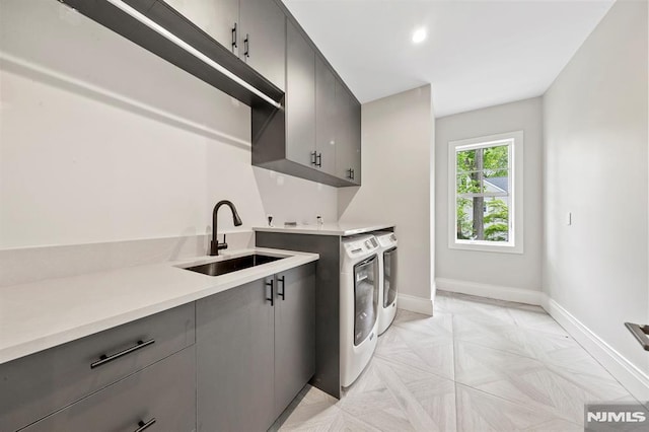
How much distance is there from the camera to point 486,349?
1.99 meters

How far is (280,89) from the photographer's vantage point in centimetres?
167

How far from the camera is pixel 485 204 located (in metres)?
3.40

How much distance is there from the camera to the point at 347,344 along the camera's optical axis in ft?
4.89

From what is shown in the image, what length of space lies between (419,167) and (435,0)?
147 cm

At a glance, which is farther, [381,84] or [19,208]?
[381,84]

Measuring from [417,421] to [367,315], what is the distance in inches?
25.0

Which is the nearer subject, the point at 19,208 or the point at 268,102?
the point at 19,208

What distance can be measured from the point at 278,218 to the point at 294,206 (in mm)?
280

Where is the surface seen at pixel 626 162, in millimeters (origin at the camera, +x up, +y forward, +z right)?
(353, 1548, 2000)

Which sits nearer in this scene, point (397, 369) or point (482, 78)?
point (397, 369)

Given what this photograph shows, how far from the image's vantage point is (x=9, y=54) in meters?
0.91

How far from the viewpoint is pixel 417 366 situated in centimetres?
178

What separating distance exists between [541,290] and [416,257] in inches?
67.8

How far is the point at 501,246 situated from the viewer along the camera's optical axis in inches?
125

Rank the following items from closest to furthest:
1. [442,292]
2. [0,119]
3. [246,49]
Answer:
[0,119], [246,49], [442,292]

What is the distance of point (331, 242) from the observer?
1520 mm

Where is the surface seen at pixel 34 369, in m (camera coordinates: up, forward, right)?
(-0.35, 0.54, -0.67)

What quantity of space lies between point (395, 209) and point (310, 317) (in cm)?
184

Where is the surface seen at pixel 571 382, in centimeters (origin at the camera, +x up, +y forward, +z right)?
(-114, 160, 169)

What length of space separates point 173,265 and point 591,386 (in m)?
2.77

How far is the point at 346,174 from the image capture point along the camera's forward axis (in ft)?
8.87

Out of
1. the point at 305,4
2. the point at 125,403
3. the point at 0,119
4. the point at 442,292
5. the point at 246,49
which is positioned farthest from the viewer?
the point at 442,292
